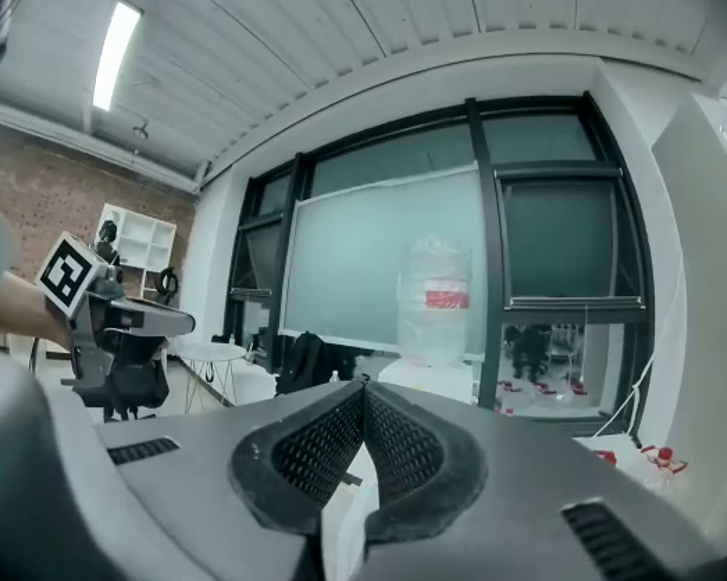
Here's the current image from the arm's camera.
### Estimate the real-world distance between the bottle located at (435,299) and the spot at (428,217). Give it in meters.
0.85 m

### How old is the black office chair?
I can't tell the chair's age from a photo.

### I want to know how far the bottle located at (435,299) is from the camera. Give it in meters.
0.66 m

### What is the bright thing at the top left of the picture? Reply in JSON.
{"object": "ceiling light"}

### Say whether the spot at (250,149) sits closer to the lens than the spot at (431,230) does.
no

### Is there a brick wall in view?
Yes, there is a brick wall on the left.

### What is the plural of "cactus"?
The plural of "cactus" is "cacti" or "cactuses".

